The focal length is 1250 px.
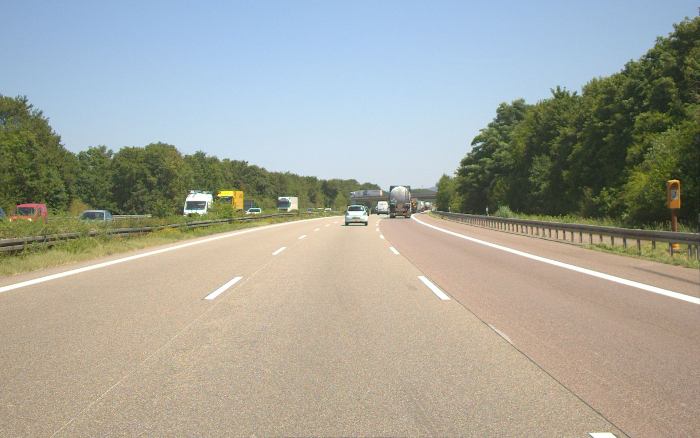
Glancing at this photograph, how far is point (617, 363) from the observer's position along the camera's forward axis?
39.4 feet

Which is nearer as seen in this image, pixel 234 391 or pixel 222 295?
pixel 234 391

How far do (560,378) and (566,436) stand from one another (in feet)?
8.56

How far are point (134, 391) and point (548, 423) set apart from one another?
3370 mm

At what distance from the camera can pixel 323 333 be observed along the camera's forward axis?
1471 centimetres

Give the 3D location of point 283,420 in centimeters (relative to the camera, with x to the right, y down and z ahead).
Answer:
(-45, 142, 869)

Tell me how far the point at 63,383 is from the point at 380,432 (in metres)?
3.41

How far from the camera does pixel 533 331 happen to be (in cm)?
1499

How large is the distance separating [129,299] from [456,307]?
5205 millimetres

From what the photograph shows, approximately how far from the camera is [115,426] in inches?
335

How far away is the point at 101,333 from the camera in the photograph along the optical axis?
1451 centimetres

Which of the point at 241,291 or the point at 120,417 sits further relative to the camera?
the point at 241,291

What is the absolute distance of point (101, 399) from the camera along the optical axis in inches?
383

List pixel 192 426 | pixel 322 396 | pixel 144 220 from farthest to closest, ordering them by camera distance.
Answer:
1. pixel 144 220
2. pixel 322 396
3. pixel 192 426

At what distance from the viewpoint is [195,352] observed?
500 inches

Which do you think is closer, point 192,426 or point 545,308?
point 192,426

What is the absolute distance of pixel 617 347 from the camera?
1331 cm

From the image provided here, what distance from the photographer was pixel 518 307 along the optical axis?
1828 centimetres

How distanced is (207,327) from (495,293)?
23.5 ft

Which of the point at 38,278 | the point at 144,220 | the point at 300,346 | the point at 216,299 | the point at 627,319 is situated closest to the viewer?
the point at 300,346

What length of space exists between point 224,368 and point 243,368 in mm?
181

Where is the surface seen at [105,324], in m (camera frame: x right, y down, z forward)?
(-3.03, 1.36, 15.61)

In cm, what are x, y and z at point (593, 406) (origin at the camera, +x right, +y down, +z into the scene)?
(186, 143, 942)
